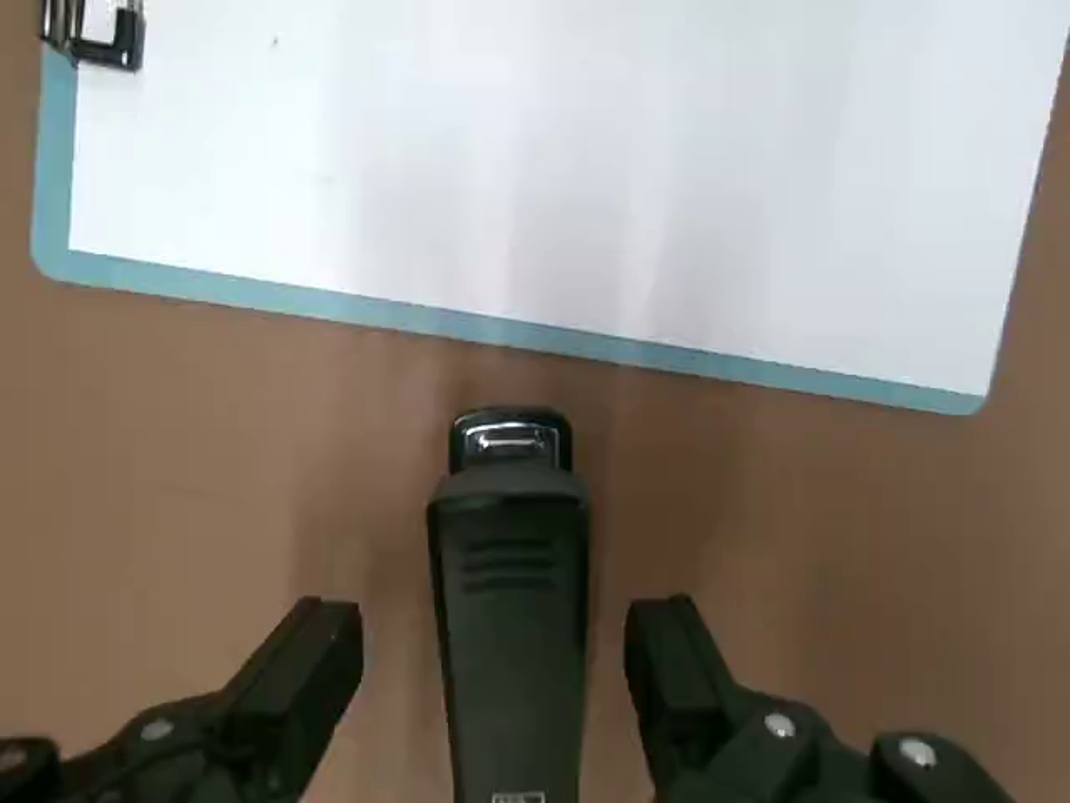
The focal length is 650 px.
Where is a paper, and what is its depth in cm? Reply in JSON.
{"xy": [554, 166], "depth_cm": 20.0}
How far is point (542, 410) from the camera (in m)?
0.203
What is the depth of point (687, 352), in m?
0.210
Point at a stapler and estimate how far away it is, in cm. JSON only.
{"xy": [505, 619], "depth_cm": 14.4}
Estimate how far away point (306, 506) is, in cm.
21.0
